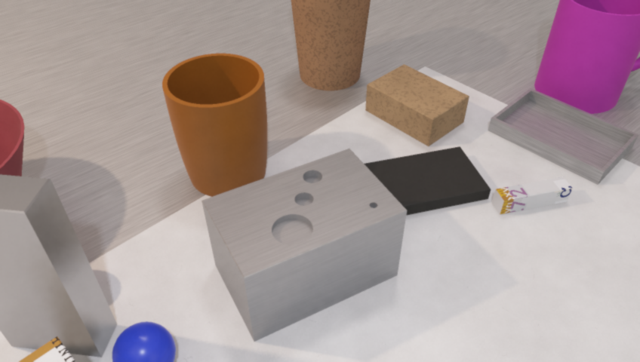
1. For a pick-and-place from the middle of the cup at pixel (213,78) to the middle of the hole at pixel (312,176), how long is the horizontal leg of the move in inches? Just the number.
4.8
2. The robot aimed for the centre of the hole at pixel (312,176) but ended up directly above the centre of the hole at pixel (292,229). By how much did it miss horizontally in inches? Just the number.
2.1
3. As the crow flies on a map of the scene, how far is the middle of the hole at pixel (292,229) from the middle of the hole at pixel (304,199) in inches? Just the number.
1.2
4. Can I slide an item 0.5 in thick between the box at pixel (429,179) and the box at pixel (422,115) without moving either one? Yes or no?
Yes
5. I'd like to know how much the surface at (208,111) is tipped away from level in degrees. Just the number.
90
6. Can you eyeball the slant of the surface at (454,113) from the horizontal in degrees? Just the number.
90
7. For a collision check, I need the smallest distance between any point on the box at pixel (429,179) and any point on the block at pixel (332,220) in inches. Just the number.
0.7
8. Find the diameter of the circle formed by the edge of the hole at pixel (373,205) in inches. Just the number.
0.2
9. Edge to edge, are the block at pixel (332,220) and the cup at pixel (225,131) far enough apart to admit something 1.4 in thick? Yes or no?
Yes
